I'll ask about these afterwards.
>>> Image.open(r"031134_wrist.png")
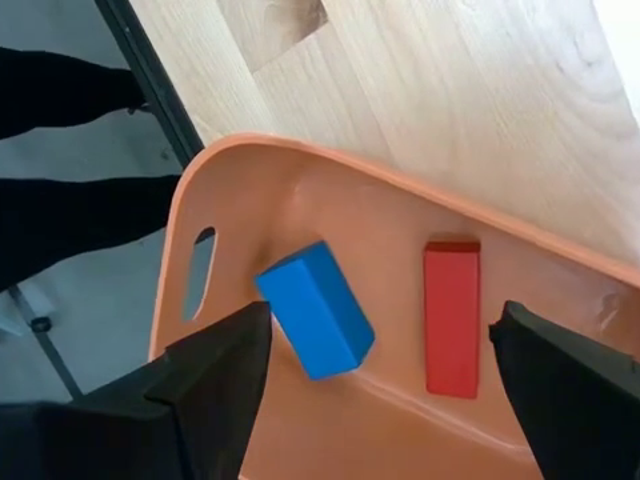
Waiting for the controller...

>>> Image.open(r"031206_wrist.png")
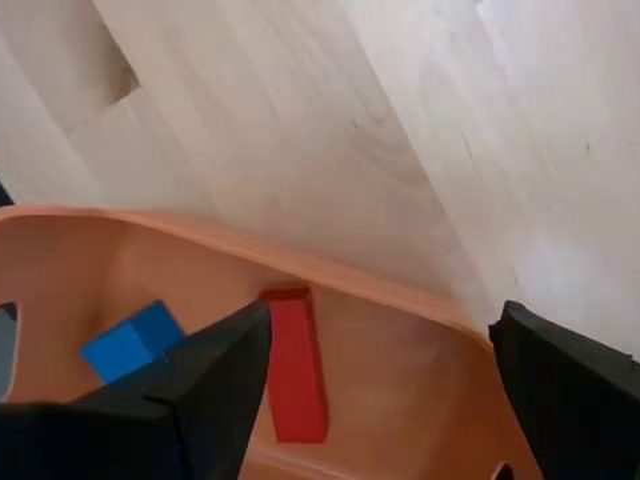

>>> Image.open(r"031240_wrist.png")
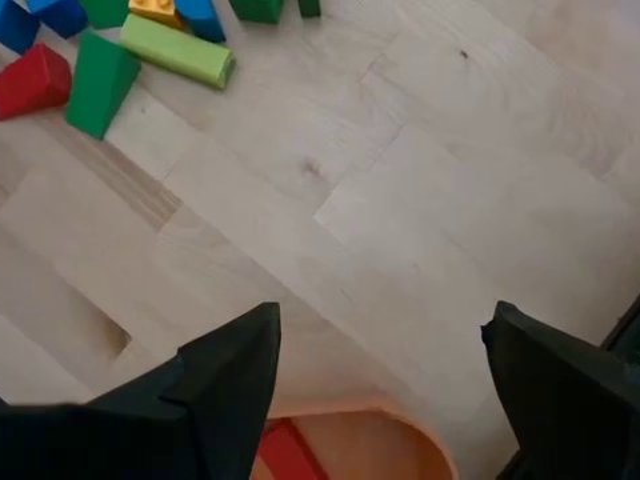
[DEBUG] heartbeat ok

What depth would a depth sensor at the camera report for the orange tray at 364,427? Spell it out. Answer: twenty-eight centimetres
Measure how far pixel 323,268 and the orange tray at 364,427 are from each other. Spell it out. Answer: eleven centimetres
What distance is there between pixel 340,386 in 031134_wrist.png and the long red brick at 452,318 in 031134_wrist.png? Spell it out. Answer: eight centimetres
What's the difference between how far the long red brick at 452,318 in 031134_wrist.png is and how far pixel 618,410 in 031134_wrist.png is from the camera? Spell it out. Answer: thirteen centimetres
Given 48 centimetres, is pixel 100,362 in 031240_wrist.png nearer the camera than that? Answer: yes
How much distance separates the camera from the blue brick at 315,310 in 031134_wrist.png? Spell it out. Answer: twenty centimetres
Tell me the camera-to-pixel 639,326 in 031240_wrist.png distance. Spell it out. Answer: twenty-five centimetres
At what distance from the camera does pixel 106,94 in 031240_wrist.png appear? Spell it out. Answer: thirty centimetres
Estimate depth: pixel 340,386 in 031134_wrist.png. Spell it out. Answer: twenty-four centimetres
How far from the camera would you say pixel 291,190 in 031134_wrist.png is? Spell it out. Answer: twenty-two centimetres
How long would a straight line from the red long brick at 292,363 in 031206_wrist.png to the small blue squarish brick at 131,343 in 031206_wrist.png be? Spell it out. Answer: seven centimetres
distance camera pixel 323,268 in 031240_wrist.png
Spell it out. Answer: twenty-nine centimetres
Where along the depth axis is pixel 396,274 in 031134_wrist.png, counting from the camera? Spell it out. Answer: twenty-two centimetres
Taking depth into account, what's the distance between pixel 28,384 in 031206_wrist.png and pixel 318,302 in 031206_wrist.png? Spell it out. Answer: thirteen centimetres
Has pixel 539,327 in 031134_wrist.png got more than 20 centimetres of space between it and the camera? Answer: no
